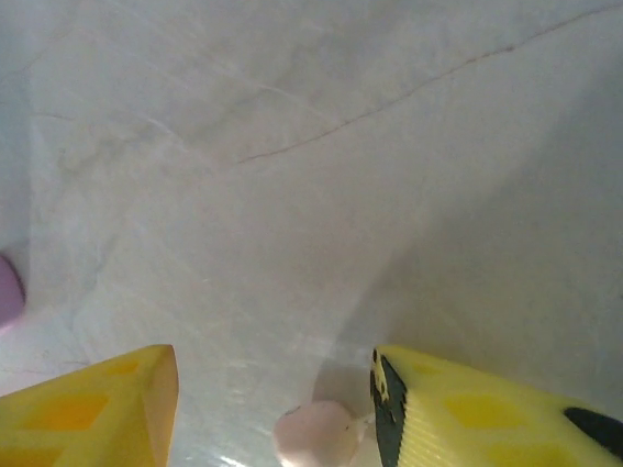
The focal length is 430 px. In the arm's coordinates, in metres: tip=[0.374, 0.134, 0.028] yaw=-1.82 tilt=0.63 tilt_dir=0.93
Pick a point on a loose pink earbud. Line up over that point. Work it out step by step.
Loose pink earbud: pixel (315, 434)
Spot straight below the gripper: (310, 334)
Error right in the picture: about 0.005 m
Error up in the picture: about -0.021 m
Picture right, in the arm's axes = (cos(yaw), sin(yaw)) = (cos(-1.82), sin(-1.82)) = (-0.247, -0.969)
Picture up, in the arm's axes = (-sin(yaw), cos(yaw)) = (0.969, -0.247)
Move = error right * picture right + error up * picture up = 0.005 * (-0.247, -0.969) + (-0.021) * (0.969, -0.247) = (-0.022, 0.000) m
Target = tip + move = (0.374, 0.134) + (-0.022, 0.000) = (0.352, 0.134) m
Distance to move = sqrt((-0.022)^2 + 0.000^2) = 0.022 m
Lined up before the move (within 0.02 m)? 0.022 >= 0.02, so no
